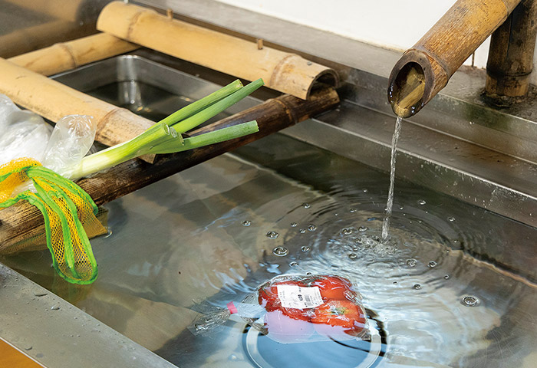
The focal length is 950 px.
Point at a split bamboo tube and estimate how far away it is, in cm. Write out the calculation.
Position in the image: (72, 53)
Opposite edges: (9, 60), (136, 45)
Size in the image = sqrt((136 - 9)**2 + (60 - 45)**2) = 128 px
True size ~ 26.0 cm
Distance from the camera = focal length * true size / size in the image = 950 * 26.0 / 128 = 193.0 cm
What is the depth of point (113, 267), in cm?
136.6
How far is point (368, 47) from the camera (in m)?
1.82
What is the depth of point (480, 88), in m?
1.61
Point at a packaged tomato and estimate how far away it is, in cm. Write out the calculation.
Position in the image: (299, 310)
Opposite edges: (196, 320), (364, 310)
Size in the image = sqrt((364 - 196)**2 + (320 - 310)**2) = 168 px
True size ~ 21.9 cm
Distance from the camera = focal length * true size / size in the image = 950 * 21.9 / 168 = 123.8 cm
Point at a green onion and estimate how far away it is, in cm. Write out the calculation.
Position in the image: (173, 136)
Opposite edges: (69, 175), (262, 83)
Size in the image = sqrt((262 - 69)**2 + (175 - 83)**2) = 214 px
True size ~ 31.9 cm
Distance from the camera = focal length * true size / size in the image = 950 * 31.9 / 214 = 141.6 cm
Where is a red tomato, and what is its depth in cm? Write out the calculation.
Position in the image: (339, 317)
Opposite edges: (313, 313), (364, 320)
Size in the image = sqrt((364 - 313)**2 + (320 - 313)**2) = 51 px
True size ~ 6.7 cm
Distance from the camera = focal length * true size / size in the image = 950 * 6.7 / 51 = 124.8 cm
